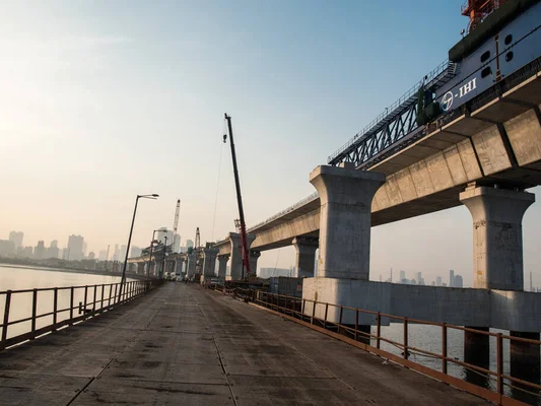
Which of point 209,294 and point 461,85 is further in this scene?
point 209,294

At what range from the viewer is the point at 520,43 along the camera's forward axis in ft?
83.3

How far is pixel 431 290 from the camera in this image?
82.6ft

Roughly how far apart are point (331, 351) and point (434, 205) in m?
21.5

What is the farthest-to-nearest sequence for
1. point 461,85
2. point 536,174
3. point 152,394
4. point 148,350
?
1. point 461,85
2. point 536,174
3. point 148,350
4. point 152,394

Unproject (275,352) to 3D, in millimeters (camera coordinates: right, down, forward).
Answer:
(158, 4722, 13234)

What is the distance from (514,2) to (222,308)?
92.0 ft

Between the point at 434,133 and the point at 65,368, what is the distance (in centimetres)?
2219

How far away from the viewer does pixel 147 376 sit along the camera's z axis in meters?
9.02

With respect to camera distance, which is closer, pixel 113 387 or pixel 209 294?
pixel 113 387

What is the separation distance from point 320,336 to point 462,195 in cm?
1389

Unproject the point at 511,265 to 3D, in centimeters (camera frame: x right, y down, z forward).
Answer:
(1409, 366, 2491)

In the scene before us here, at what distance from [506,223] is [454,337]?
93.6 ft

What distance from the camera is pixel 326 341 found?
16665mm

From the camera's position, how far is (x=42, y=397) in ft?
23.2

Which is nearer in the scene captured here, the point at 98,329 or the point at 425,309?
the point at 98,329

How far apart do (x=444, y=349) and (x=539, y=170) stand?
647 inches

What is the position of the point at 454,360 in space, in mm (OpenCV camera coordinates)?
(4248, 3652, 9804)

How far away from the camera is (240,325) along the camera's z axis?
20580 millimetres

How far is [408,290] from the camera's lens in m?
24.9

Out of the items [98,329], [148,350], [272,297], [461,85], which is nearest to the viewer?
[148,350]

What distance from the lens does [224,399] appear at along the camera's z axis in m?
7.69

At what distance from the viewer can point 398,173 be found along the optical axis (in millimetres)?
31306
